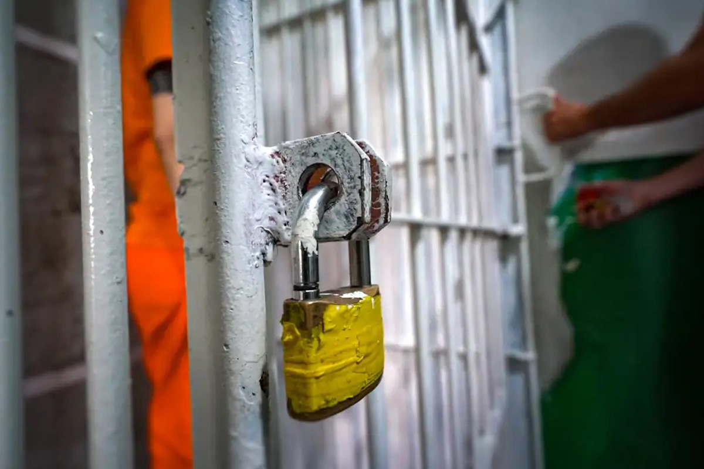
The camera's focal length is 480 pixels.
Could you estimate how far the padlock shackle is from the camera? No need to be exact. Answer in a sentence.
It's roughly 17 centimetres from the lens.
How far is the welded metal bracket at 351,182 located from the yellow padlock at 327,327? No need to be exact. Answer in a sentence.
The distance is about 5 centimetres.
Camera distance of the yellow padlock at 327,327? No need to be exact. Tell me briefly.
16 centimetres from the camera.
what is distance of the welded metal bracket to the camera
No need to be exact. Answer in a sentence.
That's 18 centimetres.
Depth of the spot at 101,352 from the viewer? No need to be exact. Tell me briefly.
Looks like 18 centimetres.
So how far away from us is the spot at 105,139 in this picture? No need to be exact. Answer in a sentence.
It's about 18 centimetres away.
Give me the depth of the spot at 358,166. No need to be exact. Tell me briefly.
18 centimetres or so.
